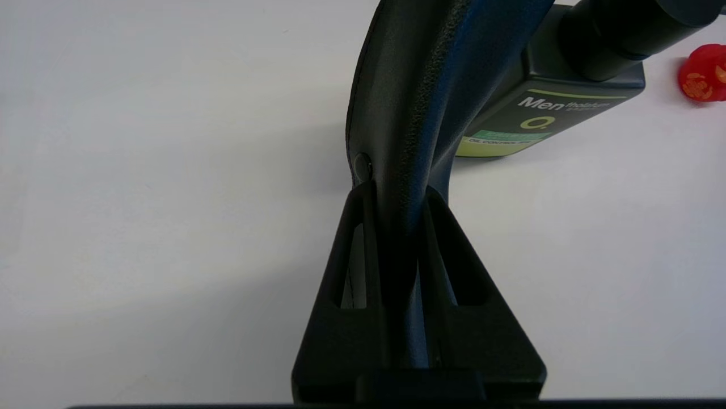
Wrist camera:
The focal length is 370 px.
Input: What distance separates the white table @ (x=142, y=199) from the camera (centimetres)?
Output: 19.5
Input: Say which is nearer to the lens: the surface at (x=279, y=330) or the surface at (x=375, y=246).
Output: surface at (x=375, y=246)
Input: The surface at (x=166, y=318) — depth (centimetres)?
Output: 18.8
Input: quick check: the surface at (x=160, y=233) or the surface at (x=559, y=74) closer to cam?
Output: surface at (x=559, y=74)
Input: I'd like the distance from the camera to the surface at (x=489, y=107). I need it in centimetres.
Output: 15.9
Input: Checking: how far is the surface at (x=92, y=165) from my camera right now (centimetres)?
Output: 19.2
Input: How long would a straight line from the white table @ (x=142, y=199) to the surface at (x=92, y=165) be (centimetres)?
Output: 3.1
